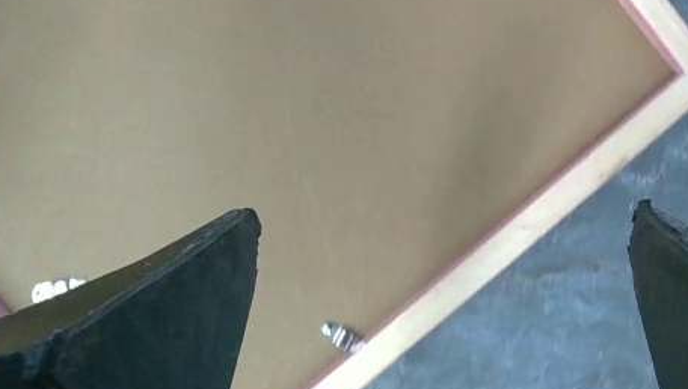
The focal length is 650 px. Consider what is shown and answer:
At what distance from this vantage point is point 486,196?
0.311 m

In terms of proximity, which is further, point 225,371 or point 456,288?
point 456,288

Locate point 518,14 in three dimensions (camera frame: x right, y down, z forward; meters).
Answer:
(0.084, -0.087, 0.302)

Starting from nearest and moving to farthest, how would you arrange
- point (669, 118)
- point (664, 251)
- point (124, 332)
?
point (124, 332)
point (664, 251)
point (669, 118)

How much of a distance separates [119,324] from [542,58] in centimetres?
25.8

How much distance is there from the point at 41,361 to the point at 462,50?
0.259 metres

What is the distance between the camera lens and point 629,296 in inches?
12.31

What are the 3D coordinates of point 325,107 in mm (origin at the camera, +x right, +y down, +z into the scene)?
(-8, -41, 309)

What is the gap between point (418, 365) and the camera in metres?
0.321

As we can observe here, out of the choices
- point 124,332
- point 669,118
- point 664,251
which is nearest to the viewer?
point 124,332

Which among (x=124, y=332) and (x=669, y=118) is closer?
(x=124, y=332)

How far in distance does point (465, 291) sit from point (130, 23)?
0.199m

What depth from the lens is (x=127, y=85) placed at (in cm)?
31.3

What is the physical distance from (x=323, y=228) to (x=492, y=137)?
0.300 ft

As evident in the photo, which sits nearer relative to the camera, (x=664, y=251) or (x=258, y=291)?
(x=664, y=251)

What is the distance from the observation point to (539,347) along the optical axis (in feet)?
1.040

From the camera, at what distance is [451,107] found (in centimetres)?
30.7

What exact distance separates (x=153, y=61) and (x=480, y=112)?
0.502ft

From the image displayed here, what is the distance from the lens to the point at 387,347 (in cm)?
31.6

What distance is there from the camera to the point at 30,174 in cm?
32.0

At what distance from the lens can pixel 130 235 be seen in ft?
1.049

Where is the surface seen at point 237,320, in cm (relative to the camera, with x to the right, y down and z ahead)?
(-2.1, 2.6, 14.2)

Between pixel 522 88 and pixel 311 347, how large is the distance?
0.525 ft
